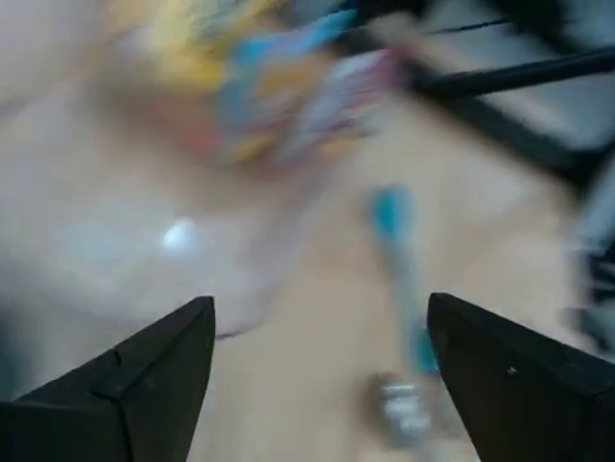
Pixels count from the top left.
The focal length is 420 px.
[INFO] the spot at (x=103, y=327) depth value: 0.258 m
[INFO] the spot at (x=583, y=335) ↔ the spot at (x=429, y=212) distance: 0.201 m
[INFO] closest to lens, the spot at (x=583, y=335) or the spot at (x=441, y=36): the spot at (x=583, y=335)
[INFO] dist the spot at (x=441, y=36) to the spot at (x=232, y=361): 0.598 m
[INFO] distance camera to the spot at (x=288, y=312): 0.318 m
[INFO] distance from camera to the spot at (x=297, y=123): 0.323 m
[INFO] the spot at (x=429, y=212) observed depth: 0.444 m
